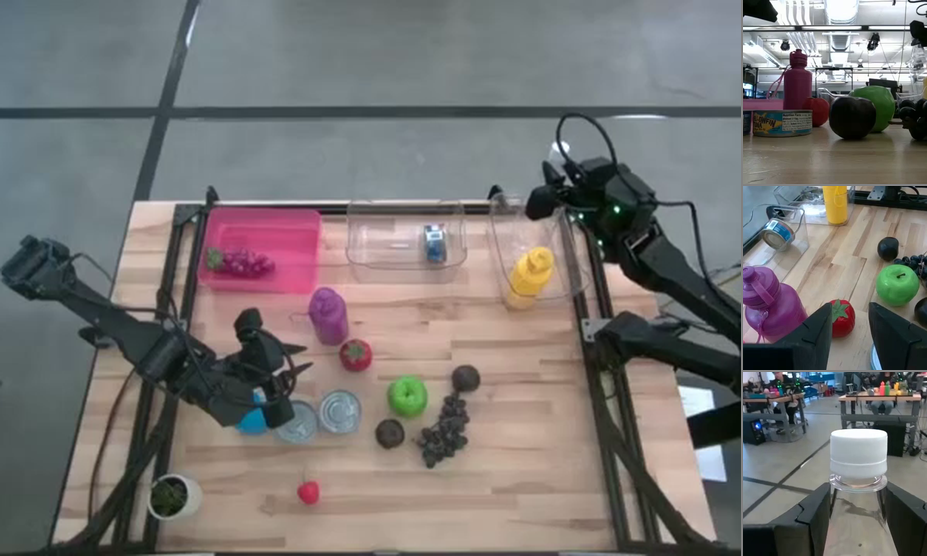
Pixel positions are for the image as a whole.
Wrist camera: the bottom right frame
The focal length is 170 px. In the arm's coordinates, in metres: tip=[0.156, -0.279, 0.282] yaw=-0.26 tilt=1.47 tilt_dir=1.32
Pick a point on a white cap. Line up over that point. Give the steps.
White cap: at (859, 453)
Spot straight below the gripper: (859, 490)
Gap right in the picture ≈ 0.000 m
Gap up in the picture ≈ -0.001 m
Picture right, in the arm's axes = (cos(yaw), sin(yaw)) = (cos(-0.26), sin(-0.26)) = (0.966, -0.257)
Picture up, in the arm's axes = (-sin(yaw), cos(yaw)) = (0.257, 0.966)
Move = gap right × picture right + gap up × picture up = 0.000 × (0.966, -0.257) + (-0.001) × (0.257, 0.966) = (0.000, -0.001) m
Goal = tip + move = (0.156, -0.279) + (0.000, -0.001) = (0.156, -0.280) m
Distance to move = √(0.000² + (-0.001)²) = 0.001 m
Lined up to begin with (within 0.02 m)? 0.001 < 0.02, so yes
